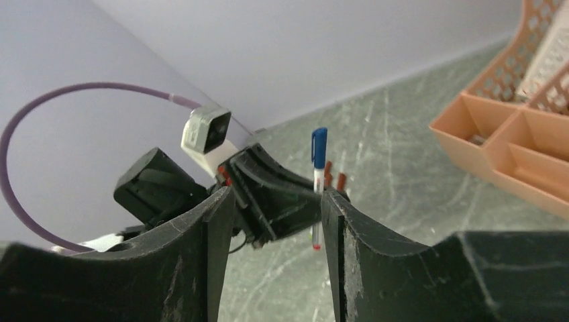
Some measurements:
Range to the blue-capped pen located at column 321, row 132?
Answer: About 26.6cm
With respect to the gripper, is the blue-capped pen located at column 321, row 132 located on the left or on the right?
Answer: Right
